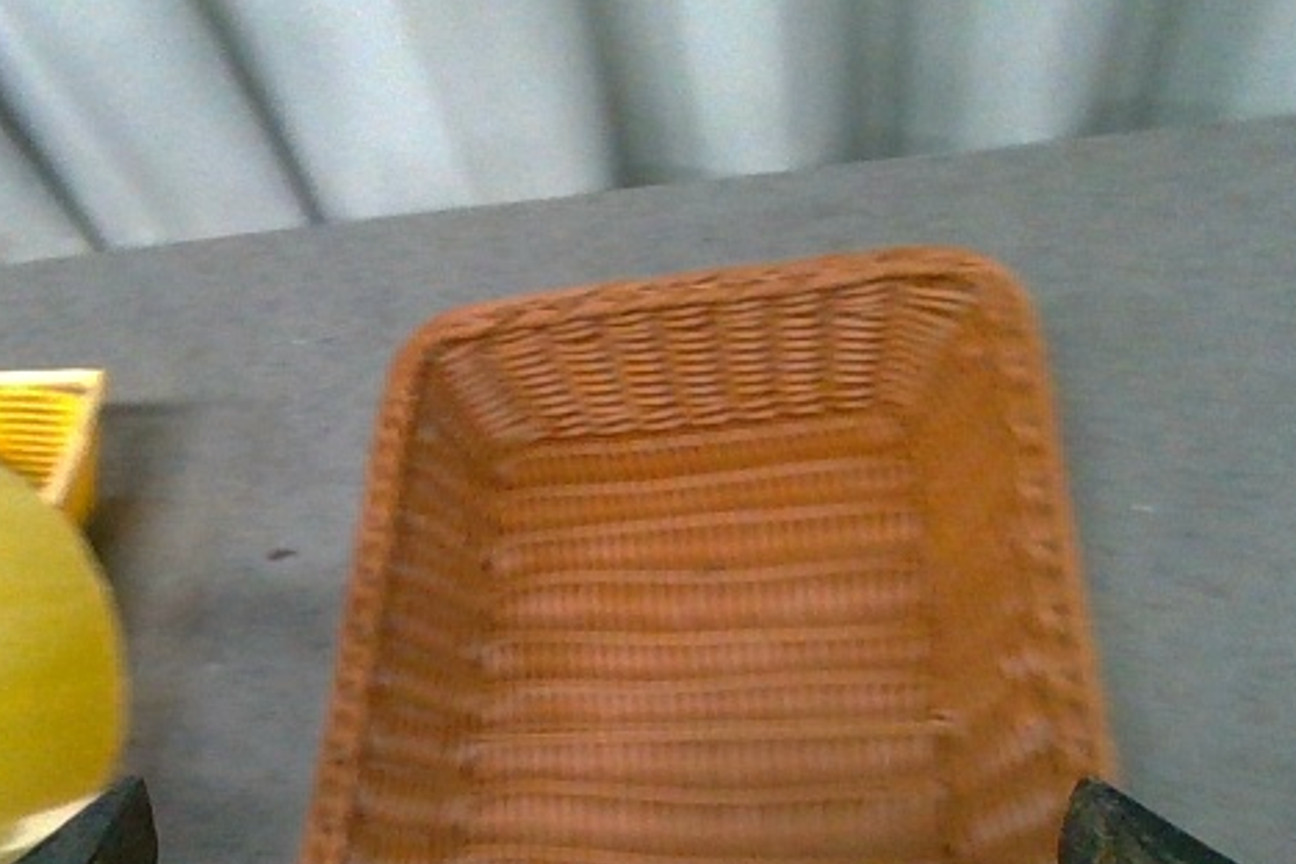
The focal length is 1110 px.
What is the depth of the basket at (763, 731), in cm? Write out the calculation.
Real size ≈ 24.0 cm
Edges: (328, 731), (1103, 731)
Apparent size = 1103 - 328 = 775 px
Depth = focal length * real size / apparent size = 1110 * 24.0 / 775 = 34.4 cm
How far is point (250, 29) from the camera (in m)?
0.535
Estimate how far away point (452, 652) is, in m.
0.428
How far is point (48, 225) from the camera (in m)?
0.648
